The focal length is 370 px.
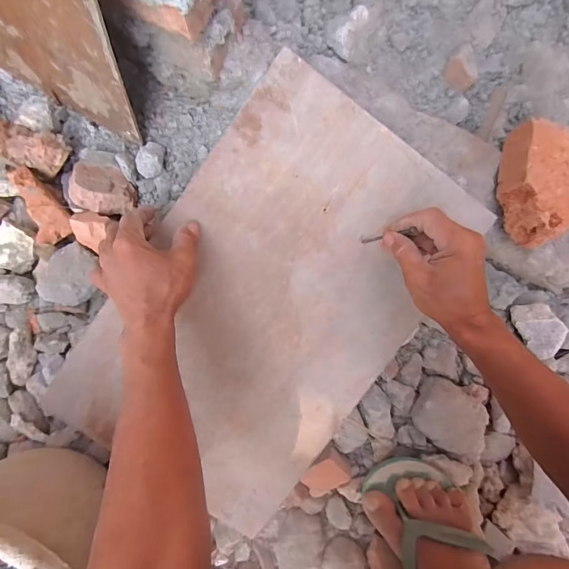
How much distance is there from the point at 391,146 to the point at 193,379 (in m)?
0.343

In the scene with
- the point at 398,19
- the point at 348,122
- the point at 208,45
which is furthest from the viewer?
the point at 398,19

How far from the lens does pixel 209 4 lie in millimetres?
332

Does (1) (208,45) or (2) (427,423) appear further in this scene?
(2) (427,423)

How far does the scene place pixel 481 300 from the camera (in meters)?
0.323

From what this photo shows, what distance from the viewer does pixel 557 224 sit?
379 millimetres

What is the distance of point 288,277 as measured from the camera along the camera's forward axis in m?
0.420

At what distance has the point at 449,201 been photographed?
1.377 ft

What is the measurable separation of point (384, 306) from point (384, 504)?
0.788 feet

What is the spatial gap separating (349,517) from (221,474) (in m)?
0.181

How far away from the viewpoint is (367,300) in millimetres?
428

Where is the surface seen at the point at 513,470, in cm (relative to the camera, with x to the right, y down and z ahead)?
(29.8, 24.2, 48.5)

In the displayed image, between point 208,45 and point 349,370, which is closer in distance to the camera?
point 208,45

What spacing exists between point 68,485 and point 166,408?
0.183 metres

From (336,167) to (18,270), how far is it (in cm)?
41.5

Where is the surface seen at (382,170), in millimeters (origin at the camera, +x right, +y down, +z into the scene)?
(109, -126, 412)

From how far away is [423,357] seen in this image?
48.6 cm

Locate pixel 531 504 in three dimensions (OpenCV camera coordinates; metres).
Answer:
(0.307, 0.273, 0.463)

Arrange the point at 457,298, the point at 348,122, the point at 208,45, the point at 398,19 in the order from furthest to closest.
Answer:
the point at 398,19
the point at 348,122
the point at 208,45
the point at 457,298

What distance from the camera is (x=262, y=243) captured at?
16.35 inches

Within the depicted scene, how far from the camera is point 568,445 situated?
0.948 feet

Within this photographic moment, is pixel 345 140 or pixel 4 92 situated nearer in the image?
pixel 345 140

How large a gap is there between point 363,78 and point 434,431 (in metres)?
0.431
